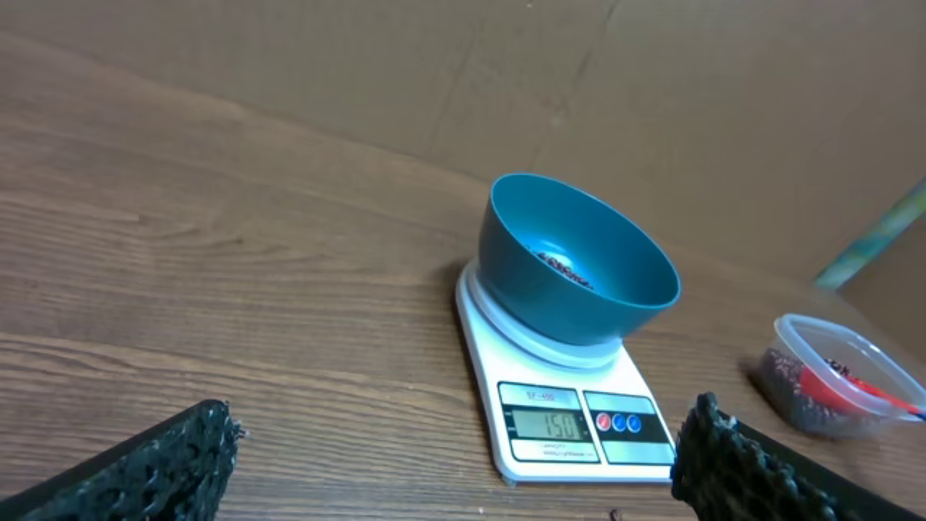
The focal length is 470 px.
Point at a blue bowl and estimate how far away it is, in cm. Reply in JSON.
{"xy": [547, 219], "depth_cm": 45.0}
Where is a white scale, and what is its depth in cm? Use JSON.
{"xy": [576, 424], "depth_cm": 32.5}
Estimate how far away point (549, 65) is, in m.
0.585
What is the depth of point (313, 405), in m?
0.278
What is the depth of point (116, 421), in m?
0.227
